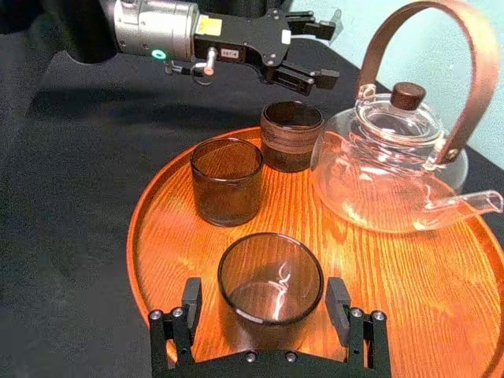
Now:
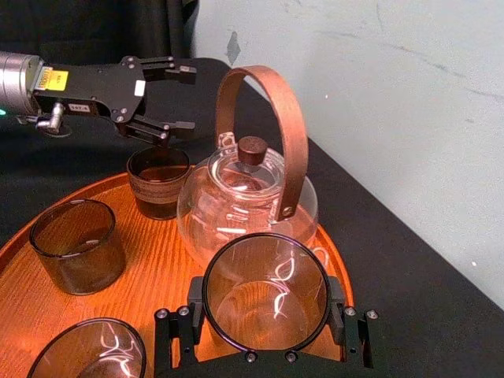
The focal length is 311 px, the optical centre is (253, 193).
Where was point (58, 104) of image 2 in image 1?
[212, 48]
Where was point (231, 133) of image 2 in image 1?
[372, 85]
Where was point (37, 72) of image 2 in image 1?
[196, 19]
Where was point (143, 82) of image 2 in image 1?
[289, 31]
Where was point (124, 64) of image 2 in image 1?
[270, 16]
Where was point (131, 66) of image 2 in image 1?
[276, 17]
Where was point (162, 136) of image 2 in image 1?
[309, 81]
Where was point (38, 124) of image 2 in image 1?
[194, 67]
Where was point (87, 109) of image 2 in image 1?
[236, 56]
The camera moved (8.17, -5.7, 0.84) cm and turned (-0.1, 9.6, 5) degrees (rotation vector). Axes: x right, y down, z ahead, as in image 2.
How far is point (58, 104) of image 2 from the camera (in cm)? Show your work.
Same point in image 1: (212, 48)
Lens distortion: small
Without the rotation = (212, 48) rotated by (0.1, -9.6, -5) degrees = (144, 48)
Disparity in x = 144 - 58 = 86 px
Pixels from centre = 144 - 253 = -109 px
Depth = (focal length * move right - pixels from centre * move ahead) / disparity = (311 * 8.17 - (-109) * 0.84) / 86 = (2540.87 - (-91.56)) / 86 = 2632.43 / 86 = 30.6 cm
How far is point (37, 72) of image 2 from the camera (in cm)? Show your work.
Same point in image 1: (196, 19)
Lens distortion: small
Without the rotation = (196, 19) rotated by (0.1, -9.6, -5) degrees = (124, 18)
Disparity in x = 124 - 37 = 87 px
Pixels from centre = 124 - 253 = -129 px
Depth = (focal length * move right - pixels from centre * move ahead) / disparity = (311 * 8.17 - (-129) * 0.84) / 87 = (2540.87 - (-108.36)) / 87 = 2649.23 / 87 = 30.5 cm
